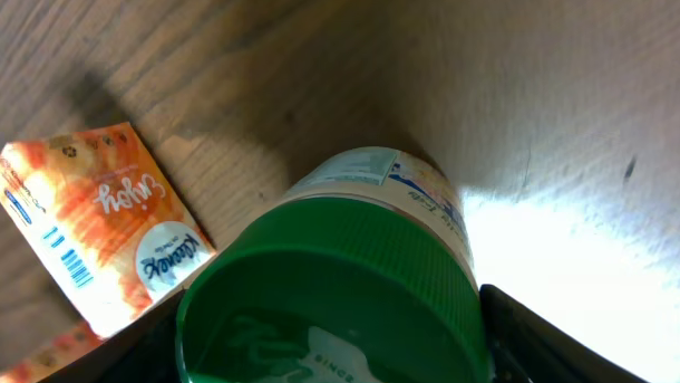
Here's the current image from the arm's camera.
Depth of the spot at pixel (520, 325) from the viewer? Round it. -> The spot at pixel (520, 325) lies at roughly 7 centimetres from the camera.
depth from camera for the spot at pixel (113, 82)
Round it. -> The camera is separated from the spot at pixel (113, 82) by 16 centimetres.
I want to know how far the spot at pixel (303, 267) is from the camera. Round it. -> The spot at pixel (303, 267) appears at a camera distance of 6 centimetres.
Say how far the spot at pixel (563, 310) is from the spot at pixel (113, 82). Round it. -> A straight line from the spot at pixel (563, 310) to the spot at pixel (113, 82) would be 21 centimetres long.
